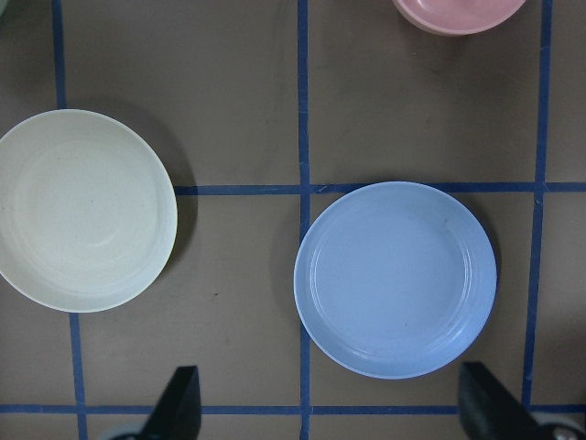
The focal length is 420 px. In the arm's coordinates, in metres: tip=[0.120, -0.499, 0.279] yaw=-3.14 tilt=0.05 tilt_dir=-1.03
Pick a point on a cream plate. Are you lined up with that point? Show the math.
Cream plate: at (85, 209)
Where the gripper would land: (314, 262)
Offset right in the picture ~ -0.236 m
Offset up in the picture ~ 0.059 m
Picture right, in the arm's axes = (cos(yaw), sin(yaw)) = (cos(-3.14), sin(-3.14)) = (-1.000, -0.002)
Picture up, in the arm's axes = (-sin(yaw), cos(yaw)) = (0.002, -1.000)
Move = offset right * picture right + offset up * picture up = -0.236 * (-1.000, -0.002) + 0.059 * (0.002, -1.000) = (0.236, -0.059) m
Target = tip + move = (0.120, -0.499) + (0.236, -0.059) = (0.356, -0.558) m
Length of the move = sqrt(0.236**2 + (-0.059)**2) = 0.243 m
Lined up (within 0.02 m)? 0.243 >= 0.02, so no
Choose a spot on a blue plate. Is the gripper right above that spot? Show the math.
Blue plate: at (396, 278)
Where the gripper would land: (314, 262)
Offset right in the picture ~ 0.086 m
Offset up in the picture ~ -0.019 m
Picture right, in the arm's axes = (cos(yaw), sin(yaw)) = (cos(-3.14), sin(-3.14)) = (-1.000, -0.002)
Picture up, in the arm's axes = (-sin(yaw), cos(yaw)) = (0.002, -1.000)
Move = offset right * picture right + offset up * picture up = 0.086 * (-1.000, -0.002) + (-0.019) * (0.002, -1.000) = (-0.086, 0.019) m
Target = tip + move = (0.120, -0.499) + (-0.086, 0.019) = (0.034, -0.480) m
Length of the move = sqrt((-0.086)**2 + 0.019**2) = 0.088 m
Lined up (within 0.02 m)? 0.088 >= 0.02, so no
